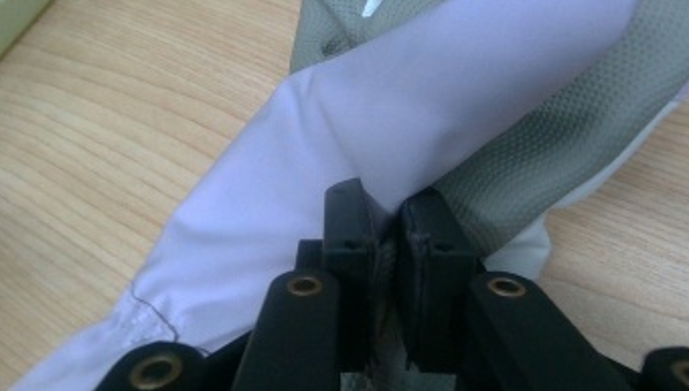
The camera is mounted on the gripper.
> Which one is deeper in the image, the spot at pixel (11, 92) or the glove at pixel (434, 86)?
The spot at pixel (11, 92).
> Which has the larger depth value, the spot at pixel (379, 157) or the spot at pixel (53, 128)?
The spot at pixel (53, 128).
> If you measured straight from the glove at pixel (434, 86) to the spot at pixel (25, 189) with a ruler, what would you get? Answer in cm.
17.0 cm.
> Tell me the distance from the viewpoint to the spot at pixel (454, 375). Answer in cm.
7.9 cm.
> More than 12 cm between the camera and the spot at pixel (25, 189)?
Yes.
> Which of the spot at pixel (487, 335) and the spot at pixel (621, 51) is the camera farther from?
The spot at pixel (621, 51).
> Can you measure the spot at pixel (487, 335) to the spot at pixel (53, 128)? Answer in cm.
18.9 cm.
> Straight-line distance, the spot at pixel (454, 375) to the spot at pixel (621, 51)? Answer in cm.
7.7 cm.
